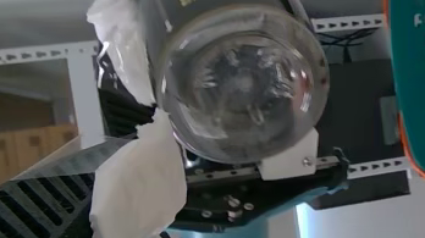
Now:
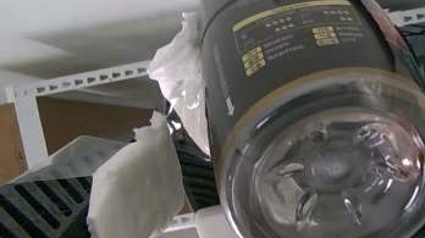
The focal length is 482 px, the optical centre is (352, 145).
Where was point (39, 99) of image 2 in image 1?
out of view
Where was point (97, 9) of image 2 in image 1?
out of view
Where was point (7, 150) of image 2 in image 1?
out of view
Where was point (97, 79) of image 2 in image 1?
out of view
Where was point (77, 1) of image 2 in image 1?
out of view
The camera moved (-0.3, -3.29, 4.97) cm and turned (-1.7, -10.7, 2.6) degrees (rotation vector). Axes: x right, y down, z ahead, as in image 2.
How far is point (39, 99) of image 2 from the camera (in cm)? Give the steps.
Match in image 1: out of view, so can't triangulate
Estimated depth ≈ 110.4 cm
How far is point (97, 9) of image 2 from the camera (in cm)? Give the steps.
Match in image 1: out of view, so can't triangulate
Estimated depth ≈ 96.4 cm
